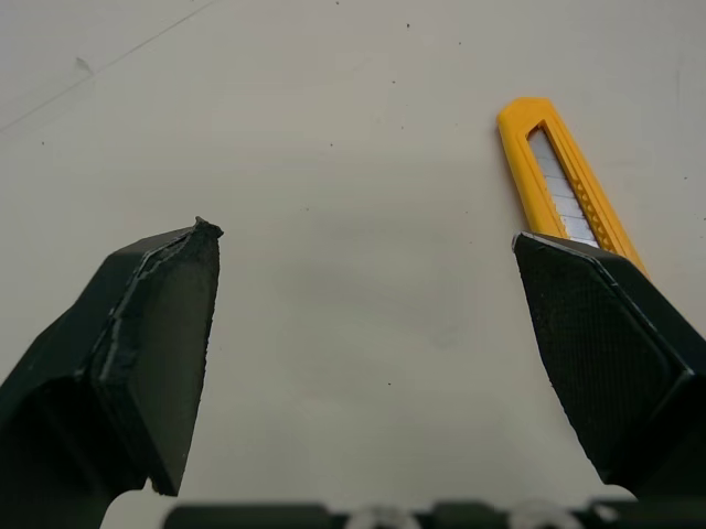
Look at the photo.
<question>How far does the point at (503, 114) lie from the point of view of this shot?</question>
<answer>Close to 8.2 inches.</answer>
<question>depth from camera for the yellow knife seen at (563, 183)</question>
<answer>It's 7.3 inches away.</answer>
<question>With the point at (618, 319) as zero, what's the depth of the point at (514, 182)?</question>
<answer>Approximately 5.1 inches.</answer>
<question>What's the range from the camera to the point at (618, 335)?</question>
<answer>That's 2.6 inches.</answer>
<question>How distant is the yellow knife seen at (563, 183) from the point at (618, 319)?</question>
<answer>approx 5.4 inches</answer>
<question>distance from camera to the point at (598, 423)?</question>
<answer>That's 2.8 inches.</answer>
